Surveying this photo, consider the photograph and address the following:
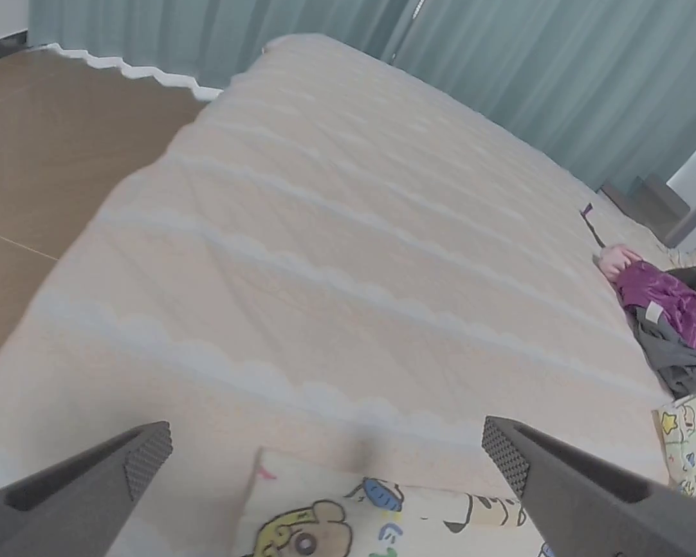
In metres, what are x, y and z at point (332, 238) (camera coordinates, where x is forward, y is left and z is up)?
(0.227, 0.010, 0.027)

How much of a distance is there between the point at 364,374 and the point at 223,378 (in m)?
0.07

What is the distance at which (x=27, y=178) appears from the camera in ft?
1.91

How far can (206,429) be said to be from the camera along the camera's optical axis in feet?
0.39

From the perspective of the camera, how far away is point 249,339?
152 millimetres

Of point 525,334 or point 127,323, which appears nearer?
point 127,323

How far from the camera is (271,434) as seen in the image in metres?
0.13

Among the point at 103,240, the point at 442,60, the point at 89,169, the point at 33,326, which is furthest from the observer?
the point at 442,60

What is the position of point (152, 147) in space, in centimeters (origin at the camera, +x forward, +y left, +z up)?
(85.8, 58.4, 39.0)

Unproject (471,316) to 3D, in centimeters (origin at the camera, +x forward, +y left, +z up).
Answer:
(23.7, -9.0, -2.8)

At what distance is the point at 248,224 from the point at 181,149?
0.363 feet

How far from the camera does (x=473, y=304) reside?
0.809 ft

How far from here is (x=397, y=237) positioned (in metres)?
0.26

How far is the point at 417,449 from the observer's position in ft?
0.49

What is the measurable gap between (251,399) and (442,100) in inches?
35.57

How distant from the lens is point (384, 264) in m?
0.23

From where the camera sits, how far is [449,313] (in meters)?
0.23

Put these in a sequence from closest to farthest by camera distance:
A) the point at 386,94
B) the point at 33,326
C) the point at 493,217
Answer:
the point at 33,326 < the point at 493,217 < the point at 386,94

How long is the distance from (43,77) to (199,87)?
65.5 cm

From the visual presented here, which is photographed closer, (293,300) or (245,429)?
(245,429)

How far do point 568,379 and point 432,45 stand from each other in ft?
4.18

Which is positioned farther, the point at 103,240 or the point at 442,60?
the point at 442,60

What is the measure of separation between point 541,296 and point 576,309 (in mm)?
63
